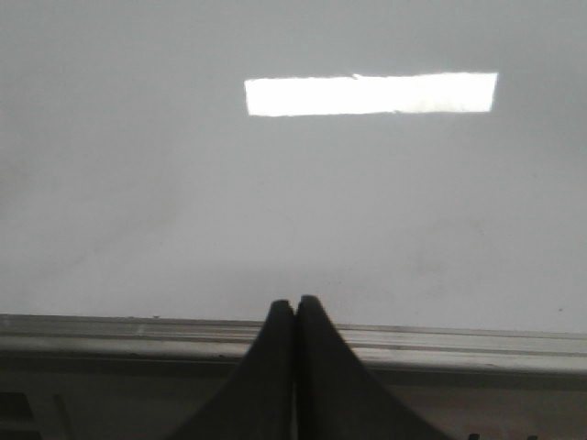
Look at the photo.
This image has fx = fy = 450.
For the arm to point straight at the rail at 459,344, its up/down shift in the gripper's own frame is 7 centimetres down.
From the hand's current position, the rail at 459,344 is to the right.
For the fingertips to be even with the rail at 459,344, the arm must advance 9 centimetres.
